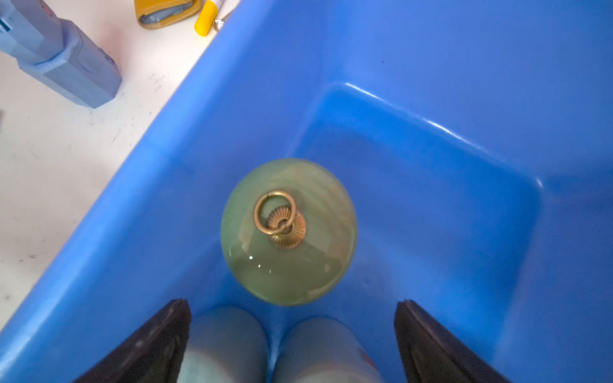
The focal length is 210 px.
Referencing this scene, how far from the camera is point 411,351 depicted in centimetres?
8.7

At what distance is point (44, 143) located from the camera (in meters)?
0.238

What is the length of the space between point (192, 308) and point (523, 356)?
10.31 inches

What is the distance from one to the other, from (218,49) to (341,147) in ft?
0.487

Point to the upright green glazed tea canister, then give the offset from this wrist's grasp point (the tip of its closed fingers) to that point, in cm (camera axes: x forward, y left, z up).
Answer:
(291, 275), offset (2.1, 0.3, 0.8)

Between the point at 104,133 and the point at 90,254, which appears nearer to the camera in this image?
the point at 90,254

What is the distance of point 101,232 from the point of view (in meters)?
0.099

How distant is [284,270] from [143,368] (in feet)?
0.215

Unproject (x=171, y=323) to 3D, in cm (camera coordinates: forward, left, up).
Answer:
(8.0, 4.7, -4.6)

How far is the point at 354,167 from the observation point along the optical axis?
22.4 centimetres

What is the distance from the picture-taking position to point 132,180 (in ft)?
0.335

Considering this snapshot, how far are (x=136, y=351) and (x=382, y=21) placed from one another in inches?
9.52

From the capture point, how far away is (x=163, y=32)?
26.6 cm

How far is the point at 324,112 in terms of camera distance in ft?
0.776

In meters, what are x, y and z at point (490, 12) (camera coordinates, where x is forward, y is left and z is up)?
(0.144, -0.130, 0.111)

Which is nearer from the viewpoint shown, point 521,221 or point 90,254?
point 90,254

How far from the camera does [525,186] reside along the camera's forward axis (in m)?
0.210

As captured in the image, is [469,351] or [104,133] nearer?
[469,351]
